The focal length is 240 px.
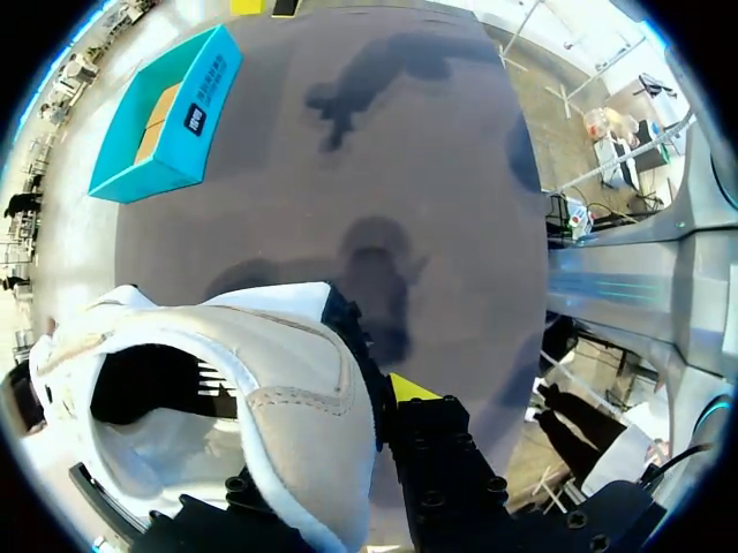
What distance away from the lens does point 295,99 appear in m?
0.352

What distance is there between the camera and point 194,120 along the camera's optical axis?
0.282m

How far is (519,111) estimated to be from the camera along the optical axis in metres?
0.349

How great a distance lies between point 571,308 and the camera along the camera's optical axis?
1.897 ft

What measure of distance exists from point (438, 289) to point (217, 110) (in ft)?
1.834

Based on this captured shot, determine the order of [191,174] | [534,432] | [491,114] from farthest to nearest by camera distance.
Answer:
[534,432], [491,114], [191,174]

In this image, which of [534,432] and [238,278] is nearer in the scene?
[238,278]

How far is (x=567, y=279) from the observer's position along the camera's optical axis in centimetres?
56.3

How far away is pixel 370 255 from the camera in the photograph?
366 mm

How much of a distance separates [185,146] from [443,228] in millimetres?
467

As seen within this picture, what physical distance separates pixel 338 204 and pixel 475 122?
30.6 cm

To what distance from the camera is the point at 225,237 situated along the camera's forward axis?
365 mm

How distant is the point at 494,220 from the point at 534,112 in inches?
63.60

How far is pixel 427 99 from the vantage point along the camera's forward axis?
0.351m

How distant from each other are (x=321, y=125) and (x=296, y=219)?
0.178m

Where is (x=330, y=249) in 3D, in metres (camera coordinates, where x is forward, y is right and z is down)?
(0.366, -0.056, -0.050)

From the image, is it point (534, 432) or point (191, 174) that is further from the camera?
point (534, 432)

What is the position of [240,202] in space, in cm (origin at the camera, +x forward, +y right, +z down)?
(36.2, -21.7, -13.7)

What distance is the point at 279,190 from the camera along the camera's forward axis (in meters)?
0.361

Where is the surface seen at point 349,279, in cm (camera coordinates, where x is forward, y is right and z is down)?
(36.8, -2.6, -0.4)

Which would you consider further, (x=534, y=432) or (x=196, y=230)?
(x=534, y=432)

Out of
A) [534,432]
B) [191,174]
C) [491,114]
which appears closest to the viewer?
[191,174]

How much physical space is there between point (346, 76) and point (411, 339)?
504 millimetres
